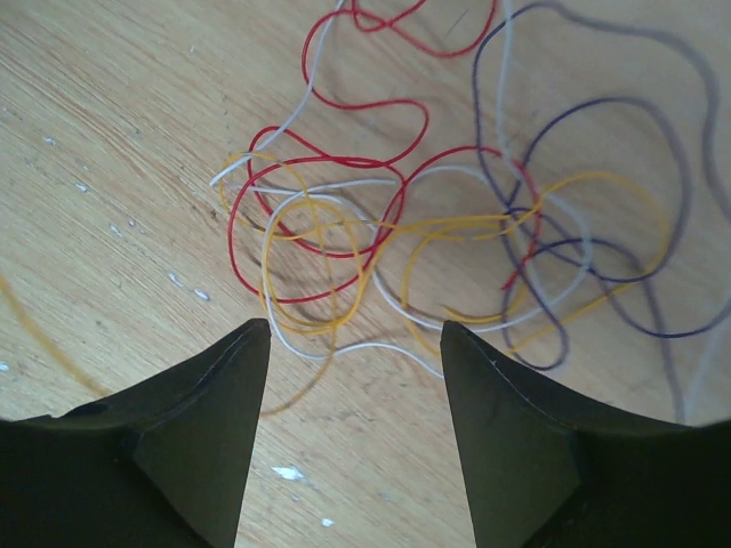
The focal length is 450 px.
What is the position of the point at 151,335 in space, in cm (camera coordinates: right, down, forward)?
(-10.3, 3.4, 23.1)

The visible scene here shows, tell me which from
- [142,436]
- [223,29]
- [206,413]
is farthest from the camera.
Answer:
[223,29]

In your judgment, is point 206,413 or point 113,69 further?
point 113,69

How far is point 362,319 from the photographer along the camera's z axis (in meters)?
0.231

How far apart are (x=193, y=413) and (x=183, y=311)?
0.157 m

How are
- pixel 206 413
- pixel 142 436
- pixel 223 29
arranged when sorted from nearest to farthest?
1. pixel 142 436
2. pixel 206 413
3. pixel 223 29

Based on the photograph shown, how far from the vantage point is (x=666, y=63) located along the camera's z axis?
0.725 feet

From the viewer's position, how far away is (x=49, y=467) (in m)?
0.049

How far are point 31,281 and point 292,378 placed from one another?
142 millimetres

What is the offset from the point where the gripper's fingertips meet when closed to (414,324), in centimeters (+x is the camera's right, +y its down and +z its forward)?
(3.9, 1.1, 8.3)

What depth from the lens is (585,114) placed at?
223mm

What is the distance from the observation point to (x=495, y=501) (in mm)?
86

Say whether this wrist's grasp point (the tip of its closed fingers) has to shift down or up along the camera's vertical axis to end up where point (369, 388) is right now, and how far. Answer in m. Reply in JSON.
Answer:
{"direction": "down", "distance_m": 0.045}

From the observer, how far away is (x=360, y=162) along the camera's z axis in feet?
0.738

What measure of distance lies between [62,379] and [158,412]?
0.201 metres

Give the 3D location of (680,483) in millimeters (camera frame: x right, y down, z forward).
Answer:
(30, 20, 39)

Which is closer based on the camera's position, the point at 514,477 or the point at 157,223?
the point at 514,477

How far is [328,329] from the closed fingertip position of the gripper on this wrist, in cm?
8.1

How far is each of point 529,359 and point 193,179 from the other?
0.198 meters

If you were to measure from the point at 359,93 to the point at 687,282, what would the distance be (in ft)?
0.662

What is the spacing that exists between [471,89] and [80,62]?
0.194m

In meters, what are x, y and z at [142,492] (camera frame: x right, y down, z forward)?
(-0.031, 0.034, 0.067)

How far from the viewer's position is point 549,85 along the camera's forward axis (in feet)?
0.728

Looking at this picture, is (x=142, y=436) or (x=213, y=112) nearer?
(x=142, y=436)

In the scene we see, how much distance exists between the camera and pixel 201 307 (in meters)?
0.230

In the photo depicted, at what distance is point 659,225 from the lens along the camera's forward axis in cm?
22.8

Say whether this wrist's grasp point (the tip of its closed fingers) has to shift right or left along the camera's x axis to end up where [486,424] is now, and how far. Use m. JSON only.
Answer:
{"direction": "right", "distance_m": 0.035}
